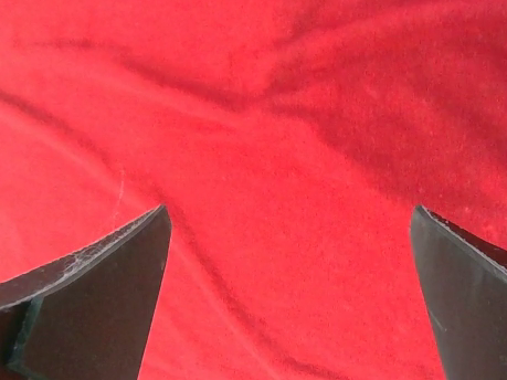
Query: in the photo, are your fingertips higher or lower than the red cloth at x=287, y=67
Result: The fingertips are lower in the photo.
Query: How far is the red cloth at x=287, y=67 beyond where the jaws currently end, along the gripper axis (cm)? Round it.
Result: Still 11cm.
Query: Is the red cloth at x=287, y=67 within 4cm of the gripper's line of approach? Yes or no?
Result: Yes.
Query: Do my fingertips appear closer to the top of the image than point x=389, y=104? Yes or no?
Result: No.
